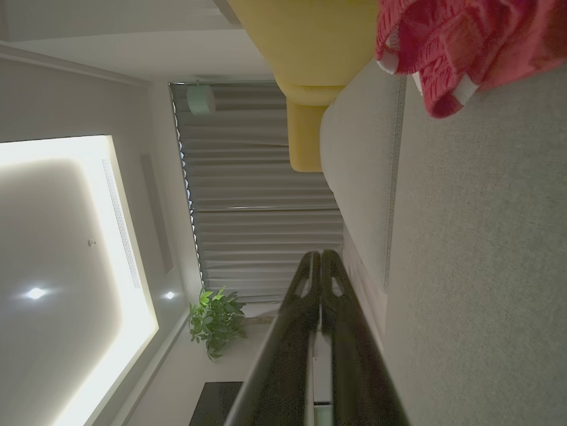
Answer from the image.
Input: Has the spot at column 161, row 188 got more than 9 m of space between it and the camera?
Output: Nope
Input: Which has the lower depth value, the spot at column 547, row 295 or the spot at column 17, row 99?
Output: The spot at column 547, row 295
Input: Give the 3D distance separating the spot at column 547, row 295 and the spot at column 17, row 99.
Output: 2.97 m
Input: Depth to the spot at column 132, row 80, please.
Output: 3.42 m
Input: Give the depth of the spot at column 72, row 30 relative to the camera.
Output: 1.77 m
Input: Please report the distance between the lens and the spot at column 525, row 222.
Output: 0.14 m
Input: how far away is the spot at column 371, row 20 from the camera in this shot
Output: 0.55 m
